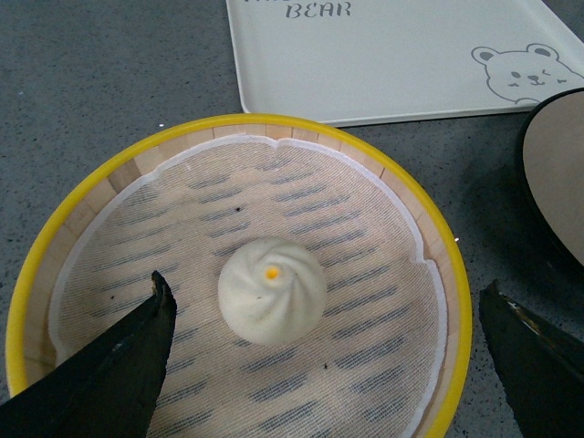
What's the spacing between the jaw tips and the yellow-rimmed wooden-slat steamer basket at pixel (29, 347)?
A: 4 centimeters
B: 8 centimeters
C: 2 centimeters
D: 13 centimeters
D
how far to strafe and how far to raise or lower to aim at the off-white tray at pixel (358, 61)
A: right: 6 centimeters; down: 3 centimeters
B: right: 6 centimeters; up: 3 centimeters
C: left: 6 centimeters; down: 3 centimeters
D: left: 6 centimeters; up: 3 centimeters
B
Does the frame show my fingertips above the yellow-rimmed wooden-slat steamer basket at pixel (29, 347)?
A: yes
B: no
A
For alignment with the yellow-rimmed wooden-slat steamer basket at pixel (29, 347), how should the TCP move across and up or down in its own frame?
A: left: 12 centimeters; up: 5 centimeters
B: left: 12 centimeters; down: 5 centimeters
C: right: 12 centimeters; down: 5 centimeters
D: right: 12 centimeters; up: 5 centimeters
B
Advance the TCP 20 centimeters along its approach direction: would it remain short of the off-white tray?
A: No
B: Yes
B
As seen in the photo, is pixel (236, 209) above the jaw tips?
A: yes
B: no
A
